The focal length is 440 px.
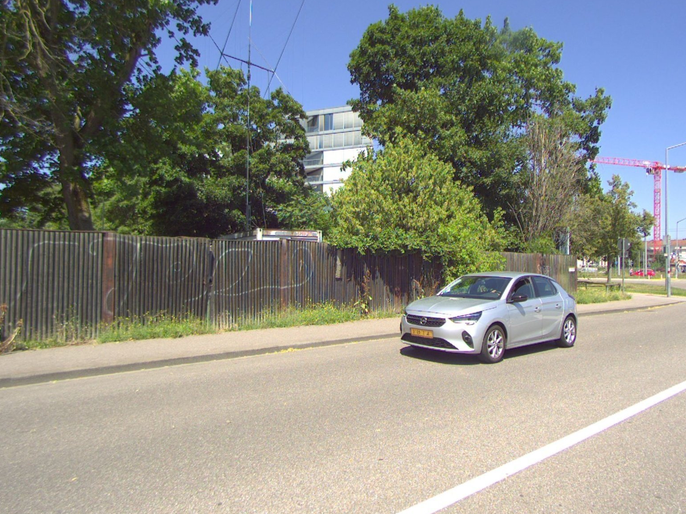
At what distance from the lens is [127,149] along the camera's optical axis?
14.4 m

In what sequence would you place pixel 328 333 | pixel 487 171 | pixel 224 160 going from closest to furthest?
pixel 328 333
pixel 487 171
pixel 224 160

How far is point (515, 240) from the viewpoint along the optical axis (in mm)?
23972

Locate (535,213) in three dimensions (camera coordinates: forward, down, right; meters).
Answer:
(21.05, -2.02, 9.15)

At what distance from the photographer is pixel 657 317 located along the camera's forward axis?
1340 cm

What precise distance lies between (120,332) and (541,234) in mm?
16182

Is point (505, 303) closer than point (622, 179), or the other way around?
point (505, 303)

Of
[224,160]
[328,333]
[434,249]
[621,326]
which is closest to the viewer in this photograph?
[328,333]

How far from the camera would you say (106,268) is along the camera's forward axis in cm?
864

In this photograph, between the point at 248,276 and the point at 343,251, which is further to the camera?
the point at 343,251

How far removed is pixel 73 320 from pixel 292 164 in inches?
835

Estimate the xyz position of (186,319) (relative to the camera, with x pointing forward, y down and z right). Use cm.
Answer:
(958, 132, -342)

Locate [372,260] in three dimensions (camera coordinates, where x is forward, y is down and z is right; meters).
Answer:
(12.85, 0.09, 0.85)

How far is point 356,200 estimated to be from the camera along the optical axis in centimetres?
1996

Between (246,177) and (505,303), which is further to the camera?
(246,177)

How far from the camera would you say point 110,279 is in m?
8.70

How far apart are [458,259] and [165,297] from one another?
9.71 meters

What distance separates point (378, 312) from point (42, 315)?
25.9 feet

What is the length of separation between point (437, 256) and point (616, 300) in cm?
991

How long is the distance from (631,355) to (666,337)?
115 inches

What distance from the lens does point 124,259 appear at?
8849 millimetres

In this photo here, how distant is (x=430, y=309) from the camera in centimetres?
784

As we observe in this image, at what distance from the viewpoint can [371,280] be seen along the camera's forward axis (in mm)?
12894
